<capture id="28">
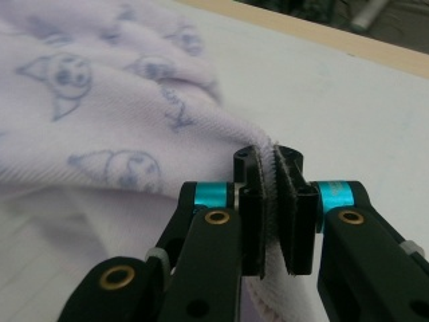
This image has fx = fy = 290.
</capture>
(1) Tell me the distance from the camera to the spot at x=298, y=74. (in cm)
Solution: About 26.5 centimeters.
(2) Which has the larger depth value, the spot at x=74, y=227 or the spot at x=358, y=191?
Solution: The spot at x=74, y=227, I'd say.
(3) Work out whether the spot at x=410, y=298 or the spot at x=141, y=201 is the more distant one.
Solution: The spot at x=141, y=201.
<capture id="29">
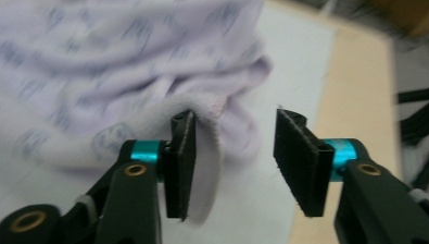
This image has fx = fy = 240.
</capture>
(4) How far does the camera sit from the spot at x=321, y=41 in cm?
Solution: Estimated at 34.6 centimeters.
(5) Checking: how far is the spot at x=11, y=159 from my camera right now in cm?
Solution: Close to 18.2 centimeters.
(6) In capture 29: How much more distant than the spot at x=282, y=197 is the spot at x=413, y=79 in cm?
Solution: Looks like 122.3 centimeters.
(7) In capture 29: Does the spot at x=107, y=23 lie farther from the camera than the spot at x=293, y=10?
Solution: No
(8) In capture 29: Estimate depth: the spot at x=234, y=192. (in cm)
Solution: 19.4 centimeters.
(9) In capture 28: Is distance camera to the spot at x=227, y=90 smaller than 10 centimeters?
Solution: No
